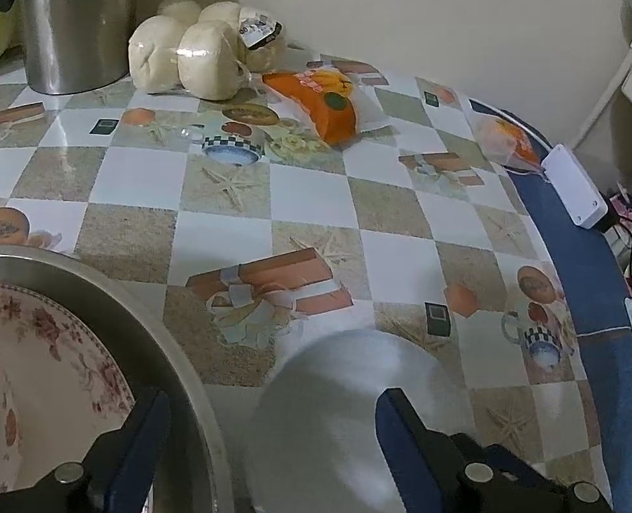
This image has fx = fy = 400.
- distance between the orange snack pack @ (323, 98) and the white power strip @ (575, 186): 357 mm
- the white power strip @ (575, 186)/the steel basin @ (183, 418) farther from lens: The white power strip
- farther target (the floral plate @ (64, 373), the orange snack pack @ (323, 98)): The orange snack pack
